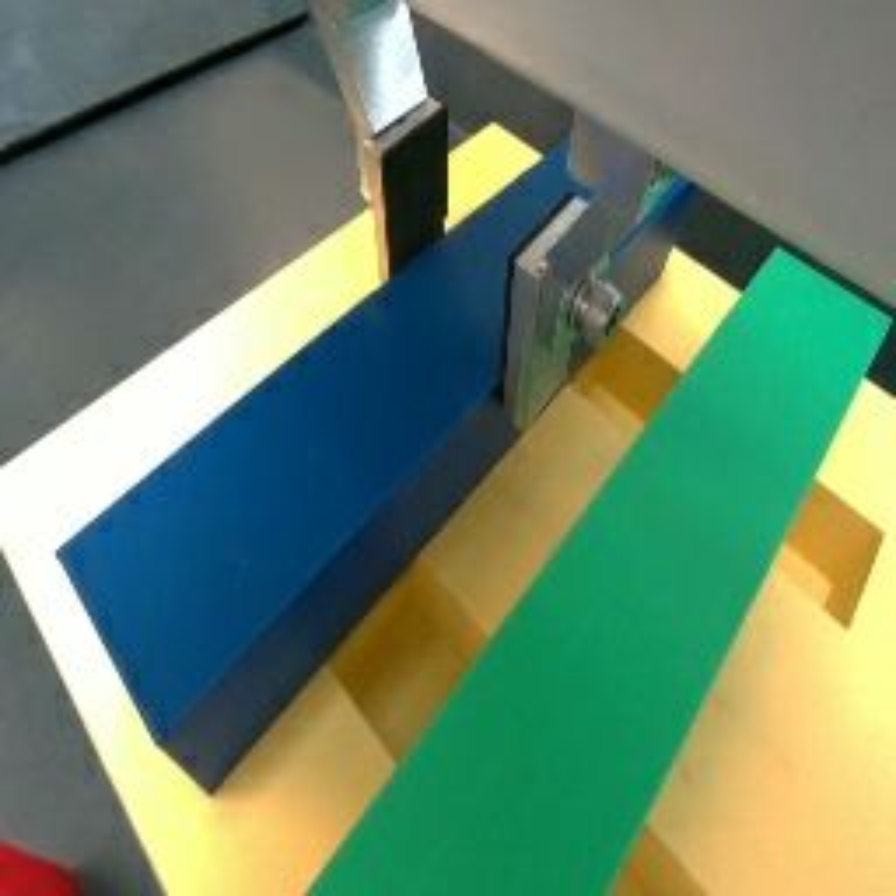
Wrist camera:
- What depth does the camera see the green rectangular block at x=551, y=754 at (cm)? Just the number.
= 10.0
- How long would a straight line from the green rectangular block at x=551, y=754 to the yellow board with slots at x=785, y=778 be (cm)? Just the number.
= 6.9
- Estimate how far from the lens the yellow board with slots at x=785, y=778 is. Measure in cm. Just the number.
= 12.8
